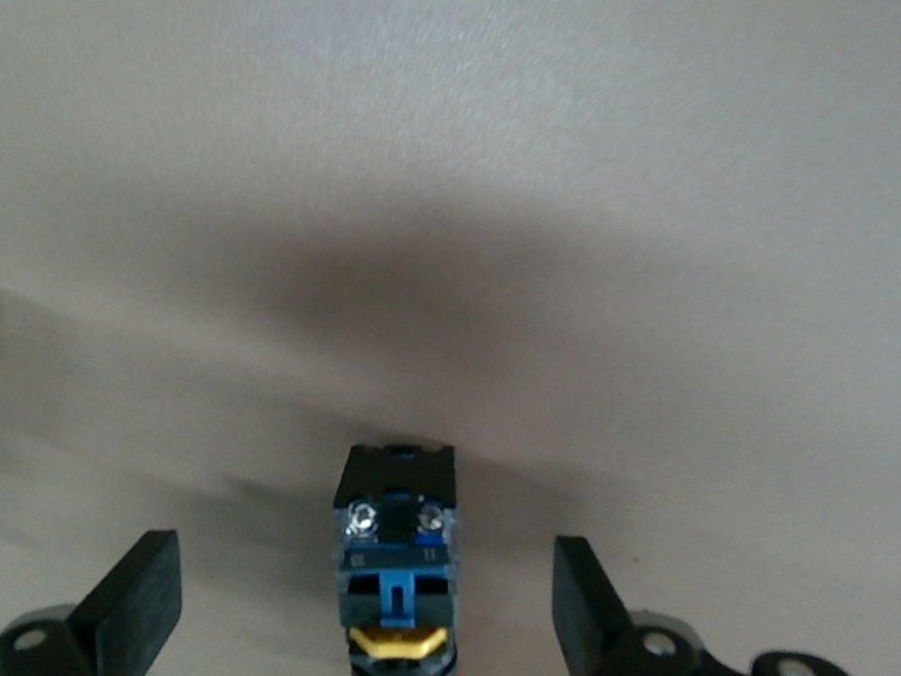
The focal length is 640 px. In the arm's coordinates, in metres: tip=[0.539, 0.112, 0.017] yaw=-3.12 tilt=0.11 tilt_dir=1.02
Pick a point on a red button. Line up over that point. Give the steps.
Red button: pixel (397, 572)
Going straight down, the gripper lands at: (372, 551)
Gap right in the picture ≈ 0.007 m
Gap up in the picture ≈ 0.003 m
Picture right, in the arm's axes = (cos(yaw), sin(yaw)) = (cos(-3.12), sin(-3.12)) = (-1.000, -0.022)
Picture up, in the arm's axes = (-sin(yaw), cos(yaw)) = (0.022, -1.000)
Move = gap right × picture right + gap up × picture up = 0.007 × (-1.000, -0.022) + 0.003 × (0.022, -1.000) = (-0.007, -0.003) m
Target = tip + move = (0.539, 0.112) + (-0.007, -0.003) = (0.532, 0.109) m
Length of the move = √((-0.007)² + (-0.003)²) = 0.008 m
Lined up before moving (within 0.02 m)? 0.008 < 0.02, so yes
